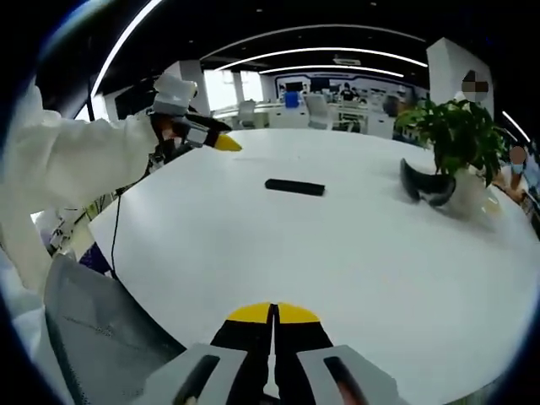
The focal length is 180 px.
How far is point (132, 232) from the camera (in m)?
0.371
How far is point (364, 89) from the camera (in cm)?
365.5
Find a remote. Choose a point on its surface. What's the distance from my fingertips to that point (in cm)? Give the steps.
Where the fingertips would meet: pixel (285, 289), depth ~ 12.8 cm
Remote: pixel (294, 186), depth ~ 42.1 cm
Forward = object depth - fingertip depth = 42.1 - 12.8 = 29.3 cm
Right of the fingertips ~ 4.6 cm
Down from the fingertips ~ -12.9 cm
Total distance = sqrt(forward**2 + right**2 + down**2) = sqrt(29.3**2 + 4.6**2 + (-12.9)**2) = 32.3 cm
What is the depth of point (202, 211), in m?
0.402
